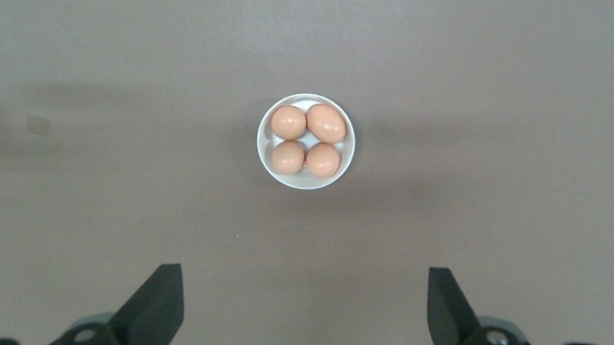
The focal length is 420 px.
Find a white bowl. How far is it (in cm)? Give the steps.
Pixel: (304, 180)
Edges: (257, 141), (355, 141)
Apparent span = 355 - 257 = 98 px
Physical span ≈ 12.0 cm
Depth = focal length × physical span / apparent span = 420 × 12.0 / 98 = 51.4 cm
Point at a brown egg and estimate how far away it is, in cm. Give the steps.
Pixel: (325, 122)
Edges: (326, 104), (326, 142)
Apparent span = 142 - 104 = 38 px
Physical span ≈ 4.6 cm
Depth = focal length × physical span / apparent span = 420 × 4.6 / 38 = 50.8 cm
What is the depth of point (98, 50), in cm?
53.6
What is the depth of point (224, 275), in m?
0.588
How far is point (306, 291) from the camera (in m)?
0.591
